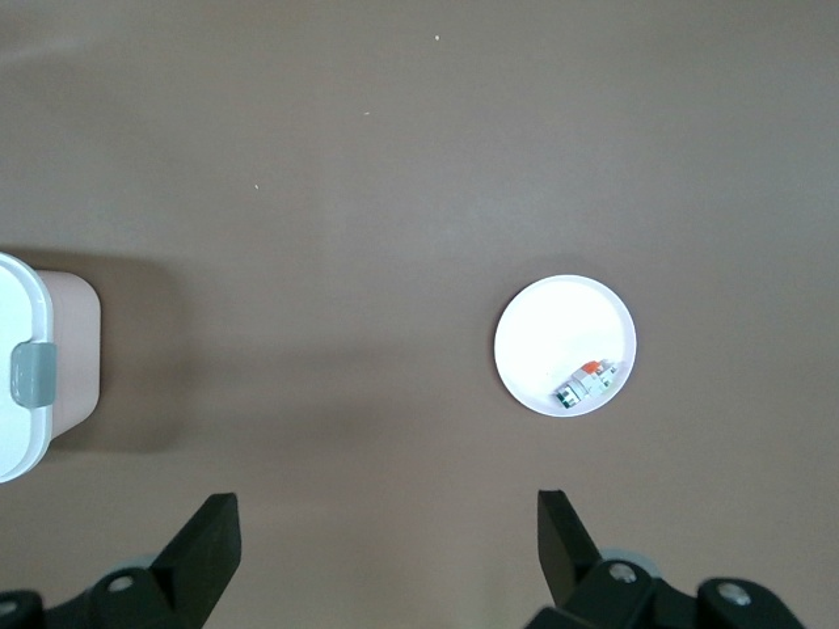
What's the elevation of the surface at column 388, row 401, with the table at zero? The surface at column 388, row 401 is 0.0 centimeters above the table.
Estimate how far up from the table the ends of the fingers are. To bring its tips level with the table, the hand must descend 49.9 centimeters.
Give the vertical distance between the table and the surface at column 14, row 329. Relative to the table, the height of the surface at column 14, row 329 is 15.6 centimeters.
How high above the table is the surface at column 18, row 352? The surface at column 18, row 352 is 15.7 centimeters above the table.
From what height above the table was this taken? The camera is 65.7 centimeters above the table.
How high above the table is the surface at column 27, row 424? The surface at column 27, row 424 is 15.6 centimeters above the table.
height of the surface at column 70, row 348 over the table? Measured up from the table, the surface at column 70, row 348 is at 8.6 centimeters.
